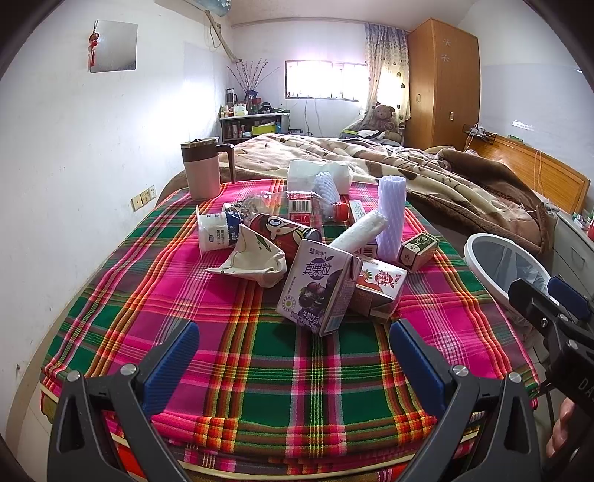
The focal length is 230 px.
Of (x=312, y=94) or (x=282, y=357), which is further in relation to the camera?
(x=312, y=94)

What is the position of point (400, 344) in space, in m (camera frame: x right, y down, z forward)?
(0.050, 0.041, 0.093)

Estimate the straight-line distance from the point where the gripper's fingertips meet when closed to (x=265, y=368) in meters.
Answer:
0.074

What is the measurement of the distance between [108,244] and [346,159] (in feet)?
4.411

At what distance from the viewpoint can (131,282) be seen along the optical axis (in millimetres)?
250

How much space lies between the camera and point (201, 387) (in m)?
0.153

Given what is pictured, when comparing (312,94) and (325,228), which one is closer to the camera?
(325,228)

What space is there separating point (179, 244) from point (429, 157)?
4.923ft

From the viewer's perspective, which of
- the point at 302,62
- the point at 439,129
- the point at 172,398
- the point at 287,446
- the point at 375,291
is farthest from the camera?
the point at 302,62

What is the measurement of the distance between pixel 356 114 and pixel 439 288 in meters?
2.706

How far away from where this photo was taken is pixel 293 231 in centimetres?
26.0

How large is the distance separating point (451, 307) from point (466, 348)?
0.060 meters

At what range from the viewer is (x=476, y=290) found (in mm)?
236

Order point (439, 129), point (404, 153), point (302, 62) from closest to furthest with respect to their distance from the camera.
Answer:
point (404, 153)
point (439, 129)
point (302, 62)

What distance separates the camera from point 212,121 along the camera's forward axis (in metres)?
1.931

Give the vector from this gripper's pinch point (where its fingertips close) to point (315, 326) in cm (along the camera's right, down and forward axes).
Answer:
(1.8, 2.1, 4.6)

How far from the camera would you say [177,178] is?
732mm

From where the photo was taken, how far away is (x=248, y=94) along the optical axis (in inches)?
85.74

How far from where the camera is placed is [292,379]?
0.534 ft

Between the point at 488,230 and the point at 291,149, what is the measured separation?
1021 millimetres

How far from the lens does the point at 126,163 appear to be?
1.023 m

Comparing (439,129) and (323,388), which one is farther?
(439,129)

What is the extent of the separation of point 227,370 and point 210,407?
3.7cm

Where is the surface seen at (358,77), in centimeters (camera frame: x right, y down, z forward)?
(75.6, -208.7, 199.0)

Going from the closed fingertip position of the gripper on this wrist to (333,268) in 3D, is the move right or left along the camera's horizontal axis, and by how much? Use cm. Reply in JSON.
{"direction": "right", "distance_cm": 3.2}

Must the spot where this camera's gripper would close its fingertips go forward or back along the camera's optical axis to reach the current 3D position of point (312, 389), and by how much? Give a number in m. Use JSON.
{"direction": "forward", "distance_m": 0.025}

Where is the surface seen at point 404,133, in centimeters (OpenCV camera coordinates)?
(133.1, -147.9, 222.9)
